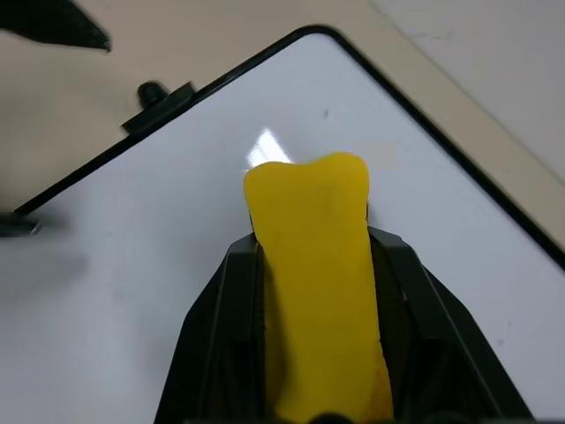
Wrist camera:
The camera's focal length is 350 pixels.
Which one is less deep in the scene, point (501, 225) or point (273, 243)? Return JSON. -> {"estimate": "point (273, 243)"}
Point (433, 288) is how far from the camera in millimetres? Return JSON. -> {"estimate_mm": 71}
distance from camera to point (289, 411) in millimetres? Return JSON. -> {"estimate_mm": 78}
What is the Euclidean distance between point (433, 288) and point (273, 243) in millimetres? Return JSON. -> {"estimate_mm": 40}
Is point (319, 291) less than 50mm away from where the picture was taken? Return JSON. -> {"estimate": false}
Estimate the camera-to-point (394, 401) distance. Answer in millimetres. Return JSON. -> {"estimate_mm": 72}
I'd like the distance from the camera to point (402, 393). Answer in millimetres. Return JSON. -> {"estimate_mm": 68}
